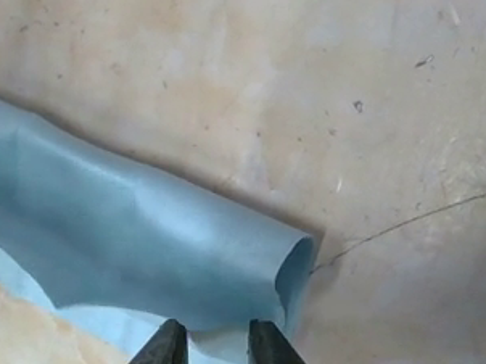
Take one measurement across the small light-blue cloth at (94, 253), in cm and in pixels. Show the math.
Actual span ≈ 4.7 cm
Edge pixels: (64, 318), (137, 163)
Span in pixels = √((137 - 64)² + (318 - 163)²) = 171 px
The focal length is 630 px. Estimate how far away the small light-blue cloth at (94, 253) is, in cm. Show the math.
Distance from the camera = focal length × actual span / span in pixels = 630 × 4.7 / 171 = 17.3 cm
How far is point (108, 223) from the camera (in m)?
0.182
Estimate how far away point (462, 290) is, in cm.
14.2
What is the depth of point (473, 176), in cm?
13.9
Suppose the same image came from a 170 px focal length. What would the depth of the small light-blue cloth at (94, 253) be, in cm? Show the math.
Distance from the camera = focal length × actual span / span in pixels = 170 × 4.7 / 171 = 4.7 cm
